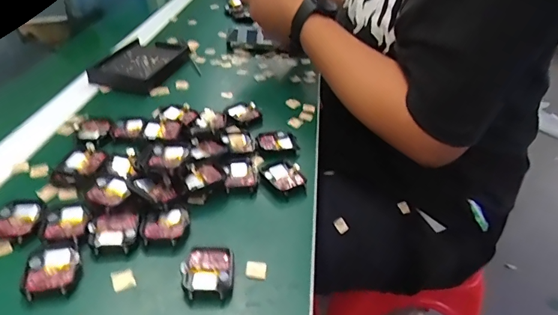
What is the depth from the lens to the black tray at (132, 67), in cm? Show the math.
Edges: (88, 80), (190, 51)
Actual size across the view ≈ 15.7 cm
Size in pixels = √((190 − 88)² + (80 − 51)²) = 106 px
Focal length ≈ 420 px
Distance = focal length × actual size / size in pixels = 420 × 15.7 / 106 = 62.2 cm
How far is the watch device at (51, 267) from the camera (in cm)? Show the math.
Edges: (24, 271), (81, 271)
Actual size across the view ≈ 4.3 cm
Size in pixels = 81 − 24 = 57 px
Distance = focal length × actual size / size in pixels = 420 × 4.3 / 57 = 31.7 cm
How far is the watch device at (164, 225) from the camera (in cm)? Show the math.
Edges: (139, 225), (189, 225)
Actual size across the view ≈ 4.3 cm
Size in pixels = 189 − 139 = 50 px
Distance = focal length × actual size / size in pixels = 420 × 4.3 / 50 = 36.1 cm
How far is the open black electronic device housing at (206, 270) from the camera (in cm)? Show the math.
Edges: (179, 270), (234, 270)
Actual size across the view ≈ 4.2 cm
Size in pixels = 234 − 179 = 55 px
Distance = focal length × actual size / size in pixels = 420 × 4.2 / 55 = 32.1 cm
